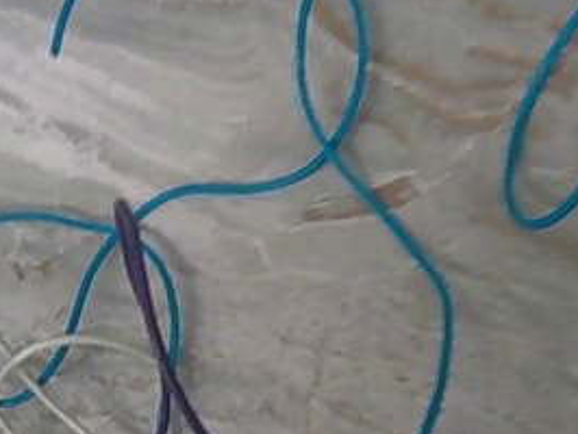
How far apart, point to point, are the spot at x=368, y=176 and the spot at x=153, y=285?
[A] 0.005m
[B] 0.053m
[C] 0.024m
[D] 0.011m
B
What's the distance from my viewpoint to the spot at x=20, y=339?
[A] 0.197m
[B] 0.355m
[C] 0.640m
A
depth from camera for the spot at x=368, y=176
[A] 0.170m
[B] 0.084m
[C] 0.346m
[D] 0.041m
A
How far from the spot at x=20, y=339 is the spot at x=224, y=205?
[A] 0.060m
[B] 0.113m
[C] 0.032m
A
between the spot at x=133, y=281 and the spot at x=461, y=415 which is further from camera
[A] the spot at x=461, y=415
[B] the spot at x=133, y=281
B
